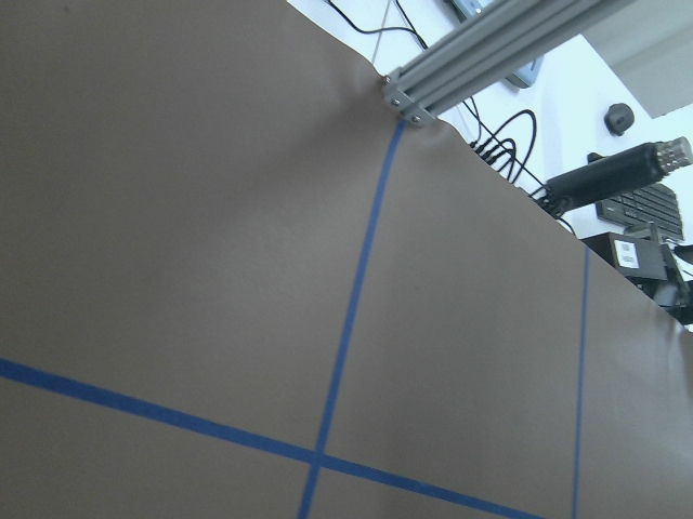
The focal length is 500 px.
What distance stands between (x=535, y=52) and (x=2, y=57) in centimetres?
41.6

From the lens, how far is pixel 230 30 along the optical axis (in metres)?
0.443

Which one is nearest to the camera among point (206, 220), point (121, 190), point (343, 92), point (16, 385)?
point (16, 385)

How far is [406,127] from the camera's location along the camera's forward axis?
1.844 ft

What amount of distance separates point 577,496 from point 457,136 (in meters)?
0.469

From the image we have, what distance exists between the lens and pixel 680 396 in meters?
0.870

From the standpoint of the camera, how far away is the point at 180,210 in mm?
378

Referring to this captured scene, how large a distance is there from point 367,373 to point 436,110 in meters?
0.290

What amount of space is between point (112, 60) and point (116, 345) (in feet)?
0.689

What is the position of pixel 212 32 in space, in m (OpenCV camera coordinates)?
(-0.115, -0.197, 0.431)

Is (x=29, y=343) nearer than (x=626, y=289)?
Yes

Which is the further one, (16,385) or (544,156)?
(544,156)

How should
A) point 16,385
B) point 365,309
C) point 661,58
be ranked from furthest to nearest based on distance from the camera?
point 661,58, point 365,309, point 16,385

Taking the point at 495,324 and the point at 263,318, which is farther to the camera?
the point at 495,324

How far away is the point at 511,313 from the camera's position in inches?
24.12

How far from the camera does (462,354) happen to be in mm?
541

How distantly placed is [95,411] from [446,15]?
2.717ft

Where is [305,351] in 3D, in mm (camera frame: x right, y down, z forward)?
(-34, 76, 420)

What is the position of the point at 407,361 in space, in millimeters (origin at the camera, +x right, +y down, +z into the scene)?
(59, 98, 489)

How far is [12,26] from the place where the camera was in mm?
334

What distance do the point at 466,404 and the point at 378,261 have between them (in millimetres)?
181

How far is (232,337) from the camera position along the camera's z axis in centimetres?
38.2

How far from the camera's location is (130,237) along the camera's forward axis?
1.153 feet
